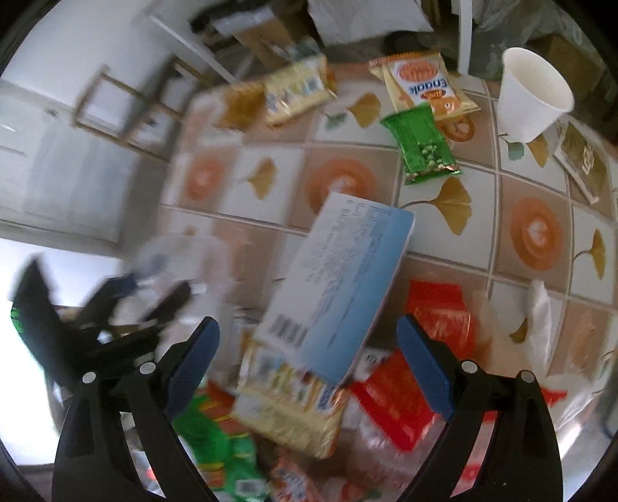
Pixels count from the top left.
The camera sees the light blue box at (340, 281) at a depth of 0.160 metres.
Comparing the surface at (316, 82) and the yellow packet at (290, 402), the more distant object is the surface at (316, 82).
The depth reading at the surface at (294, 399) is 0.158 metres.
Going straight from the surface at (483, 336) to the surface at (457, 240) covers 0.095 metres.
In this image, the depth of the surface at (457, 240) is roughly 0.172 metres.
